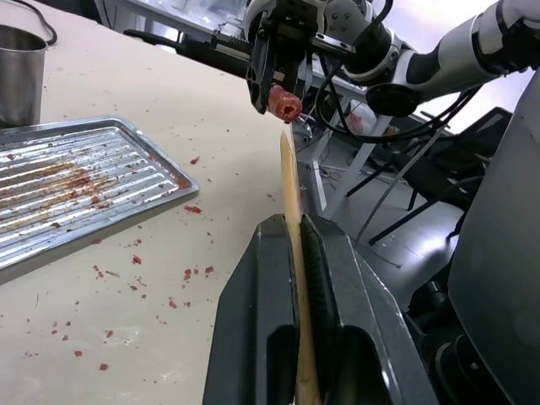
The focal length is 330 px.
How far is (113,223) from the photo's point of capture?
0.250 meters

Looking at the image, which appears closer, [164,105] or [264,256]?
[264,256]

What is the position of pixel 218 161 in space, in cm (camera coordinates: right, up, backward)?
(-5.8, 5.1, -38.5)

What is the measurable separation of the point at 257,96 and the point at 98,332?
21.0cm

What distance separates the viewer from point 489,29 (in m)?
0.304

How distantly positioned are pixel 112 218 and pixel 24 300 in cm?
7.9

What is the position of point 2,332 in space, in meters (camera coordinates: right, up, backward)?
(-0.142, -0.068, -0.173)

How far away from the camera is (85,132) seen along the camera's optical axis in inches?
12.96

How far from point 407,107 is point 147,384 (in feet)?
1.261

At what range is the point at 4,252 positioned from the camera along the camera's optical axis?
8.05 inches

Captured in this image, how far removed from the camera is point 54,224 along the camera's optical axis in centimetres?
23.3

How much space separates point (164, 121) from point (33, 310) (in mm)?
287

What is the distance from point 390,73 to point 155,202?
299mm

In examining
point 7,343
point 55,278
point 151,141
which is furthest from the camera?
point 151,141

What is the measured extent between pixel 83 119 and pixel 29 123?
4.6 cm

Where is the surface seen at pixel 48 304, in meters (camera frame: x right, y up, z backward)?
(-0.130, -0.059, -0.193)

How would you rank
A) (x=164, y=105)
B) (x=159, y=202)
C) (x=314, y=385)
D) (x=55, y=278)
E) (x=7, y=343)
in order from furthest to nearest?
1. (x=164, y=105)
2. (x=159, y=202)
3. (x=55, y=278)
4. (x=7, y=343)
5. (x=314, y=385)

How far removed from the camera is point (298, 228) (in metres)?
0.094

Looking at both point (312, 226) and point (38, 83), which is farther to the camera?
point (38, 83)

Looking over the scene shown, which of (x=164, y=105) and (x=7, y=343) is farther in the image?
(x=164, y=105)

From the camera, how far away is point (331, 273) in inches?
2.60

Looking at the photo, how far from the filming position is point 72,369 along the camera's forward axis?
171 mm

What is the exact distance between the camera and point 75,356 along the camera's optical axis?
176 mm
